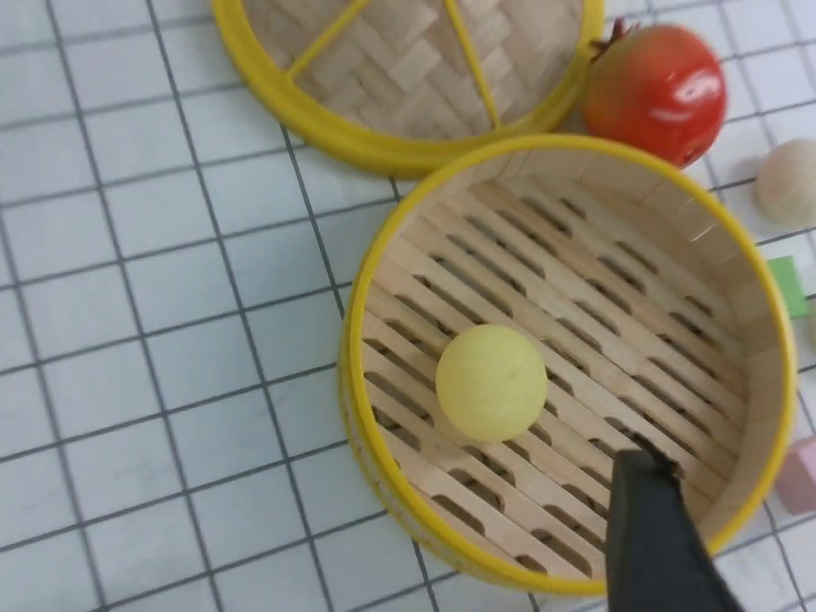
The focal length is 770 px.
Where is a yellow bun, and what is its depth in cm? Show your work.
Location: (490, 383)
Edges: (487, 444), (494, 325)
Size in the image = sqrt((494 - 487)**2 + (444 - 325)**2) = 119 px
Physical size ~ 5.6 cm
Distance = focal length * physical size / size in the image = 770 * 5.6 / 119 = 36.2 cm
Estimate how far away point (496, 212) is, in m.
0.41
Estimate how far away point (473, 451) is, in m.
0.37
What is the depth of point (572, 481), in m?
0.38
